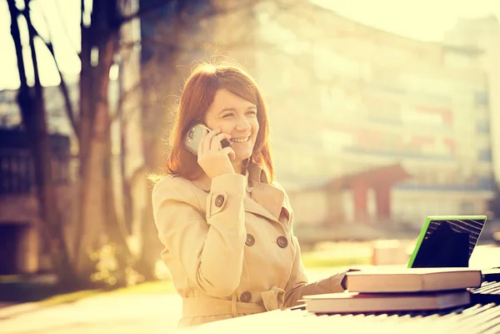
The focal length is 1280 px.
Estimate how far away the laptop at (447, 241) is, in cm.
242.4
